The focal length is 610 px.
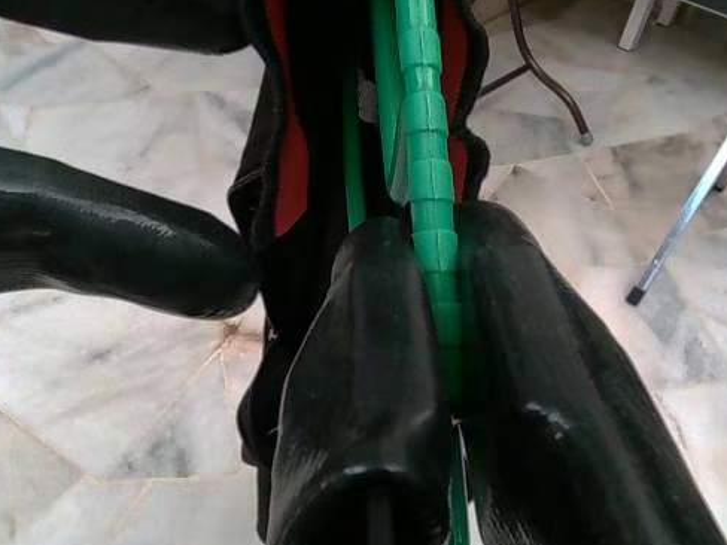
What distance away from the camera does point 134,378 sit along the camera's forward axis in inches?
37.44

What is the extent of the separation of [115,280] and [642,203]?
1327 mm

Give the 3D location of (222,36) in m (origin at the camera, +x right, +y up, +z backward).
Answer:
(-0.033, 0.056, -0.142)

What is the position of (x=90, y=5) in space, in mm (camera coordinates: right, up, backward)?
(-58, 56, -127)

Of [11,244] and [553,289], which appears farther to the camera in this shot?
[11,244]

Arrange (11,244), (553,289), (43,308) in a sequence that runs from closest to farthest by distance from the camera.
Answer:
(553,289)
(11,244)
(43,308)

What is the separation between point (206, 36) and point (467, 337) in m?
0.106

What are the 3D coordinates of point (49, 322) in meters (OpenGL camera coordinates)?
(-0.528, -0.084, -1.016)

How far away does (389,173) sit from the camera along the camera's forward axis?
0.100m

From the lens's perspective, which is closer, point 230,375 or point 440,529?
point 440,529

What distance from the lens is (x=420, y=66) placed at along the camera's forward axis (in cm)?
8.4

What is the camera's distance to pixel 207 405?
0.924 m

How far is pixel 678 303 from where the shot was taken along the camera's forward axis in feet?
3.552

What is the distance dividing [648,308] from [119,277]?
1120 mm

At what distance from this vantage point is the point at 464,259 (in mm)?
75

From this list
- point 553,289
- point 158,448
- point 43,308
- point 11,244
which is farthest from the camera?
point 43,308

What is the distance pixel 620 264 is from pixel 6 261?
118.1cm

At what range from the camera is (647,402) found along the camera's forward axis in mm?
66

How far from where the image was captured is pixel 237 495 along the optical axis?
838 mm

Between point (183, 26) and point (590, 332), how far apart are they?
0.378 feet

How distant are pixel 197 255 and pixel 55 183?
25 mm

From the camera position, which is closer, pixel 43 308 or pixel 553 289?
pixel 553 289

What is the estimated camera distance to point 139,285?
10.2 cm
